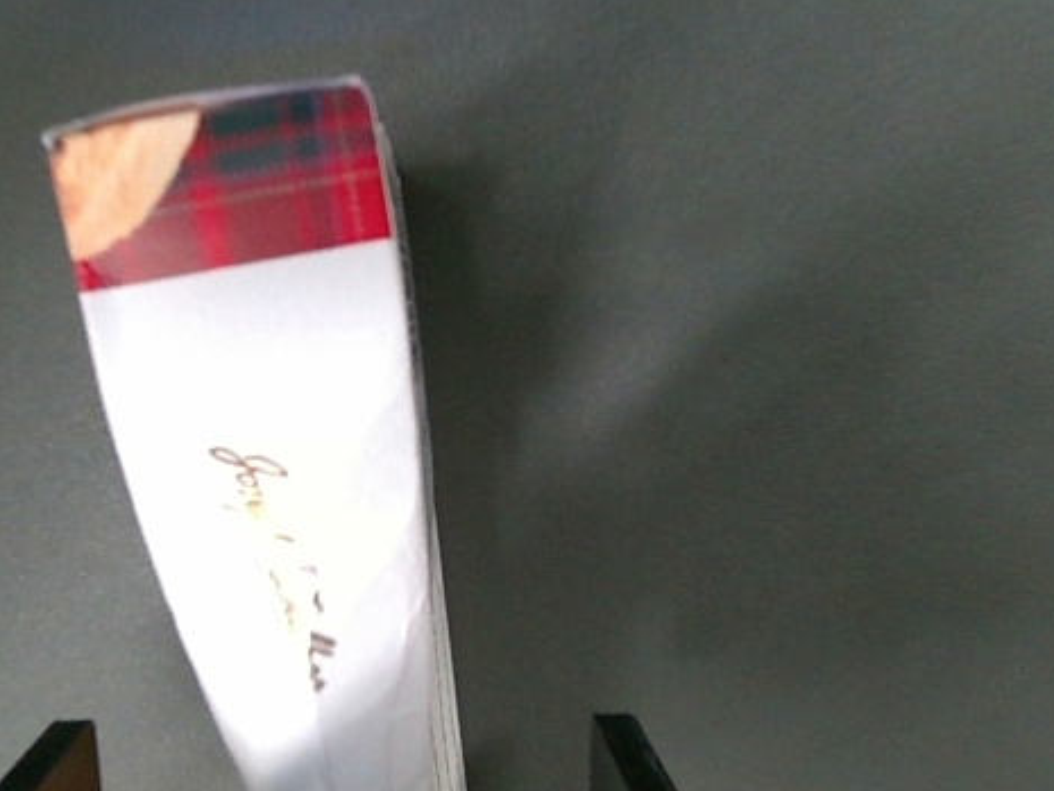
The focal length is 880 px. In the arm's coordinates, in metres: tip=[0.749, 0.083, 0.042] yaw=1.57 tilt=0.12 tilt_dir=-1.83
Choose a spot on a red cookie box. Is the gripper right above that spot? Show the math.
Red cookie box: at (273, 565)
Going straight down, the gripper lands at: (337, 723)
Error right in the image ≈ 0.004 m
Error up in the image ≈ 0.047 m
Image right, in the arm's axes = (cos(yaw), sin(yaw)) = (cos(1.57), sin(1.57)) = (0.001, 1.000)
Image up, in the arm's axes = (-sin(yaw), cos(yaw)) = (-1.000, 0.001)
Move = error right × image right + error up × image up = 0.004 × (0.001, 1.000) + 0.047 × (-1.000, 0.001) = (-0.047, 0.004) m
Goal = tip + move = (0.749, 0.083) + (-0.047, 0.004) = (0.702, 0.087) m
Length of the move = √((-0.047)² + 0.004²) = 0.047 m
Lined up (within 0.02 m)? 0.047 ≥ 0.02, so no
